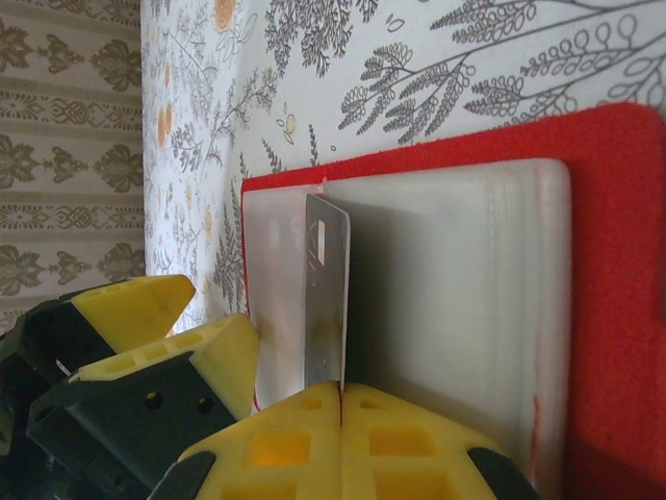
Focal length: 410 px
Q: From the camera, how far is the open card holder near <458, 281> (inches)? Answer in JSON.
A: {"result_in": 3.1}
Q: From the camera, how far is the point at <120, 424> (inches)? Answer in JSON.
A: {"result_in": 4.8}
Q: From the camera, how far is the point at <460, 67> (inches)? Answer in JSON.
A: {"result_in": 3.3}
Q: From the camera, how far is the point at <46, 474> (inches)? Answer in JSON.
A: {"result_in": 5.3}
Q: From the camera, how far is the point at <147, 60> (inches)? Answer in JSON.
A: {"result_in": 18.3}
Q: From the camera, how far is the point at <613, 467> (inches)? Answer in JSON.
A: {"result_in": 2.4}
